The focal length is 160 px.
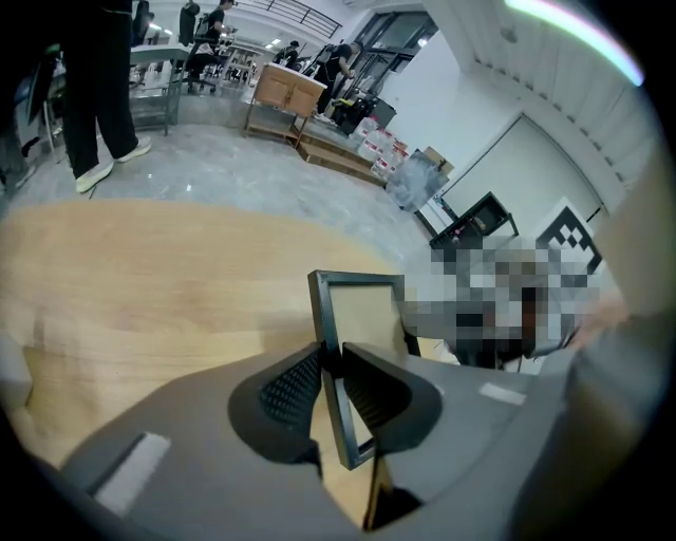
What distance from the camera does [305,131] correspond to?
5.201 feet

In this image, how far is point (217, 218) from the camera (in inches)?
7.84

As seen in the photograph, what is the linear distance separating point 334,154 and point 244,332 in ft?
7.58

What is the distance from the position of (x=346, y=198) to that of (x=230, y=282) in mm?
1525

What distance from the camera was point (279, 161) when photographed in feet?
4.18

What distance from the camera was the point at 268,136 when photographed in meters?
1.50

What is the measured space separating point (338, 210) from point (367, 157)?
161.9cm

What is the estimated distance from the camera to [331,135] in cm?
192.5

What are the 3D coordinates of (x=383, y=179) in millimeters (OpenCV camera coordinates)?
(811, -1489, 2376)

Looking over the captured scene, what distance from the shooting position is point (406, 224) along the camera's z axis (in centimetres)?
200.5

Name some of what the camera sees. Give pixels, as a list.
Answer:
- strip light [580,32]

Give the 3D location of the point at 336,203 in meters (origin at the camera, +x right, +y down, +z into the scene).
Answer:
(0.013, -0.567, 1.319)

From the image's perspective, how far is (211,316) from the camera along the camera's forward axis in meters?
0.14

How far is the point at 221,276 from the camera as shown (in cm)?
16.3

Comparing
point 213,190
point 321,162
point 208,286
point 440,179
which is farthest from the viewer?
point 440,179

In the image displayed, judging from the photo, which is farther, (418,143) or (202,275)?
(418,143)

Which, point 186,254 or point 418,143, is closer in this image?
point 186,254

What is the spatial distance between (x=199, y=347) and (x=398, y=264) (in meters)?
1.36
